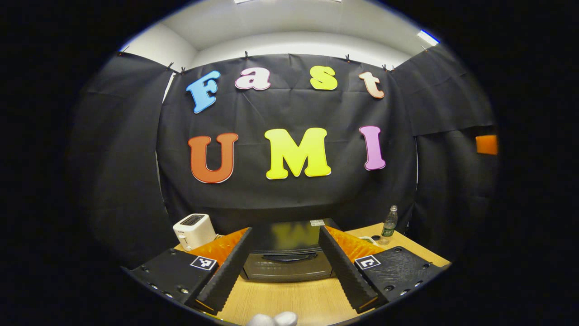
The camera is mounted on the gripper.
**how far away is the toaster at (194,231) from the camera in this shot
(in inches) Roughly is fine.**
It's 17 in away.

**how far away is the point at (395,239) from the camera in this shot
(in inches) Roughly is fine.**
It's 18 in away.

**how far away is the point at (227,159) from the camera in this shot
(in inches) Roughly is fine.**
It's 28 in away.

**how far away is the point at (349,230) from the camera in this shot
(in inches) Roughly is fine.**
It's 29 in away.

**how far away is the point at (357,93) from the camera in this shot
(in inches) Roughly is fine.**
It's 29 in away.

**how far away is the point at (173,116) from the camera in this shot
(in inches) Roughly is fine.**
It's 26 in away.

